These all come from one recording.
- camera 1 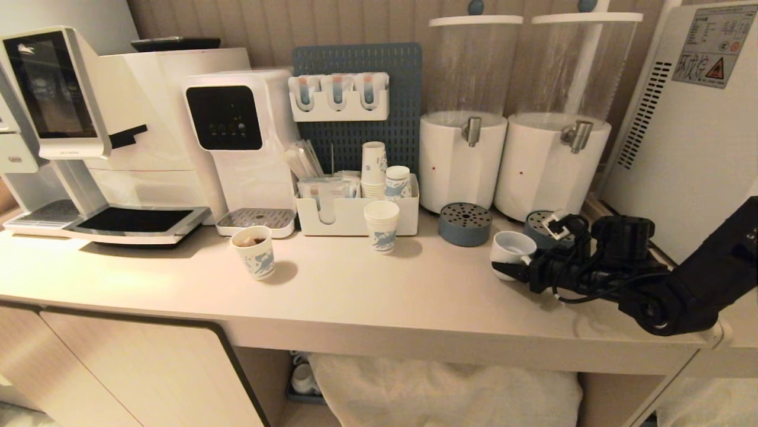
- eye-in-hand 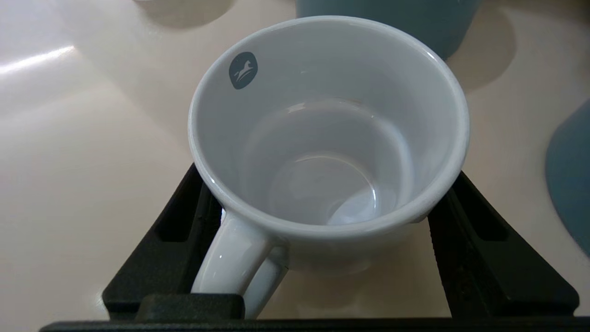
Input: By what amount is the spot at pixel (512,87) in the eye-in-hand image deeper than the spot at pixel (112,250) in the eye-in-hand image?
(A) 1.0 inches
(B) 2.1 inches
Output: (A)
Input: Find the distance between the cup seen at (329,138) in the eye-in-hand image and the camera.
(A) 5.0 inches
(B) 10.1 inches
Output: (A)
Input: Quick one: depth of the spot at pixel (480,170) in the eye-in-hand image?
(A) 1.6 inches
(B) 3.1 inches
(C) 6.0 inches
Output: (C)
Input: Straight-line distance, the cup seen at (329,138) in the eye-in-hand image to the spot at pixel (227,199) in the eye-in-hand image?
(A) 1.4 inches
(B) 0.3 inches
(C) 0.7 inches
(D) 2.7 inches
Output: (D)
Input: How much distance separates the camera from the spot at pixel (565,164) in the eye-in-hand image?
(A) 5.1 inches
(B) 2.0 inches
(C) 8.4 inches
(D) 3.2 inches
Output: (A)
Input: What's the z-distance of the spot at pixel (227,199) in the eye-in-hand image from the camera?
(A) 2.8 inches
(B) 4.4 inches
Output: (A)
